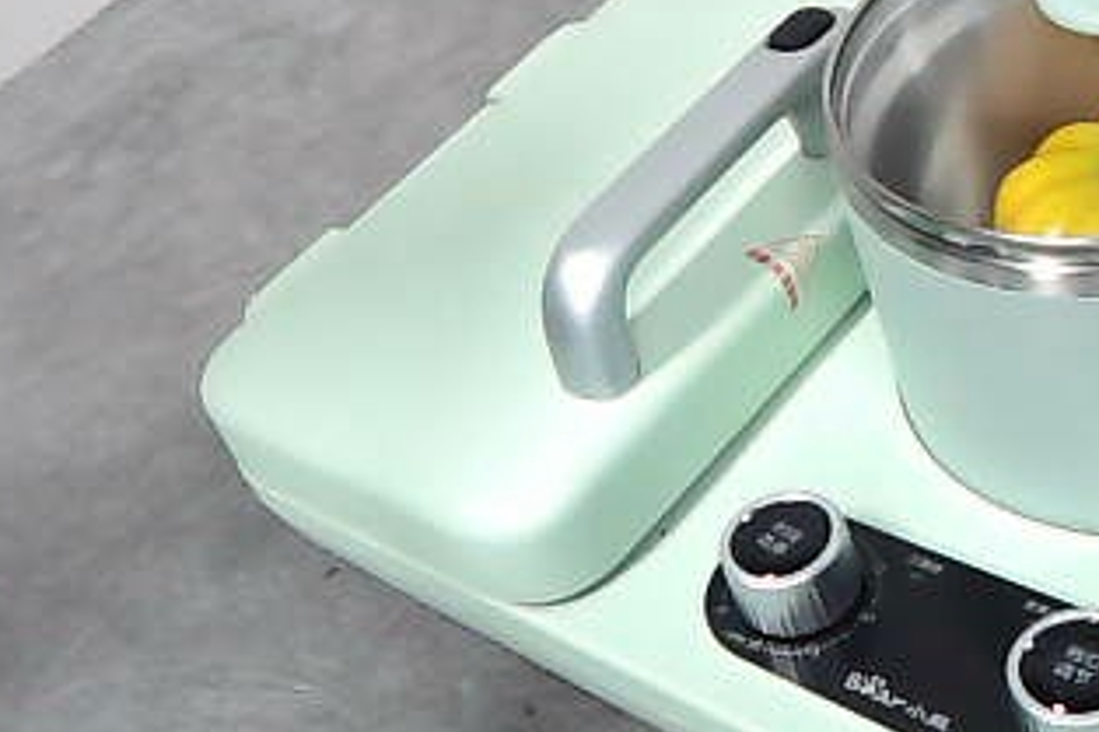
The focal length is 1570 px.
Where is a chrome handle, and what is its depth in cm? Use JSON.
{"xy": [775, 82], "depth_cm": 43.5}
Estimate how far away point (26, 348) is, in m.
0.699
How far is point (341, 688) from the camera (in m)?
0.510
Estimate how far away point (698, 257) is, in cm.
44.2
